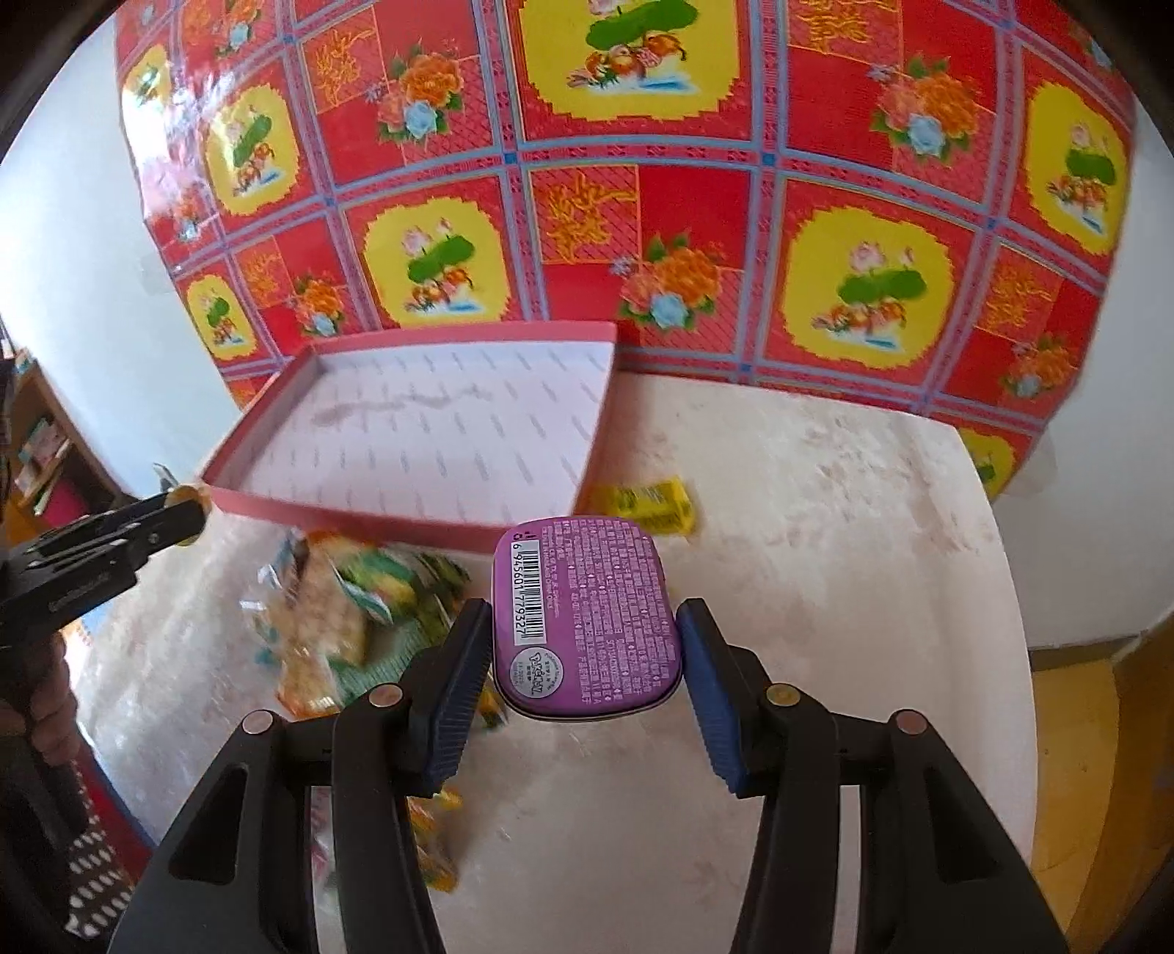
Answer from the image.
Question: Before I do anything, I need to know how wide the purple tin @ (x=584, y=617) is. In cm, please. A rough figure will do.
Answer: 5 cm

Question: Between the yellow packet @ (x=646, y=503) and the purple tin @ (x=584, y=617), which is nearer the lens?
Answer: the purple tin

